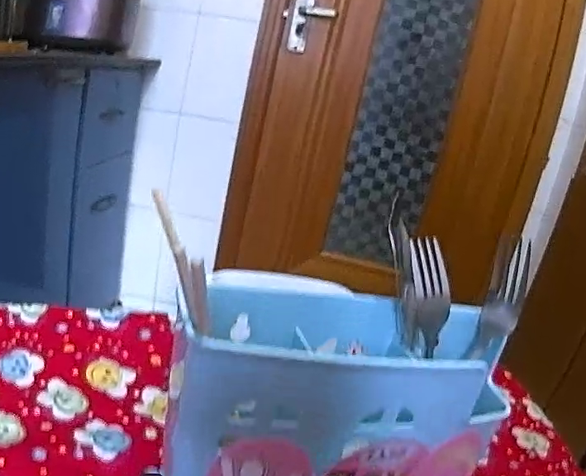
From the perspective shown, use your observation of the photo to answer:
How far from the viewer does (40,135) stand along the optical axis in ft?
2.790

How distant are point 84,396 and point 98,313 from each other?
9.8 centimetres

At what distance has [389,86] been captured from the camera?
4.433ft

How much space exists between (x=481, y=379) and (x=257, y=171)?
1.228 metres

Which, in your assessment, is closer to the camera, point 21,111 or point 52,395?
point 52,395

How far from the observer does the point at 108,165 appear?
4.098 feet

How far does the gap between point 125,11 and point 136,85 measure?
0.239 m

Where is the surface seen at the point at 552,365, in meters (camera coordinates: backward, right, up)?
(-1.125, 0.651, -0.281)

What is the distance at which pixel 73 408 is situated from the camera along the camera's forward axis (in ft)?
1.065

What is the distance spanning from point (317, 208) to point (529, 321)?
674 mm

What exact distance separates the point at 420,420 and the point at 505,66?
52.86 inches

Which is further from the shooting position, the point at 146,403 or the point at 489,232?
the point at 489,232

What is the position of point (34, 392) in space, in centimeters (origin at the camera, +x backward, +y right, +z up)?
(-32.7, -19.0, -10.7)

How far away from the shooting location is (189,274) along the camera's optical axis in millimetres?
187

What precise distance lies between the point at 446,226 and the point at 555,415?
0.624 metres

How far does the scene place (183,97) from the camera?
4.577ft

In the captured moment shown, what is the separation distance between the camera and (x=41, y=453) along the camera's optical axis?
270 mm

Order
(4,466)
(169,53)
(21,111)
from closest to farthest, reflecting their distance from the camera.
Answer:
(4,466)
(21,111)
(169,53)

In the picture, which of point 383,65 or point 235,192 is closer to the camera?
point 383,65

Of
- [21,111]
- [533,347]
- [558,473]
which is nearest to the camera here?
[558,473]

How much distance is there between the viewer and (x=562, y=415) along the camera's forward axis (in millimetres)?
1014

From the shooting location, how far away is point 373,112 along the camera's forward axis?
137.3 centimetres

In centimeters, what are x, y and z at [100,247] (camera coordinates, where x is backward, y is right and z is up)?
(-131.3, -51.5, -1.2)
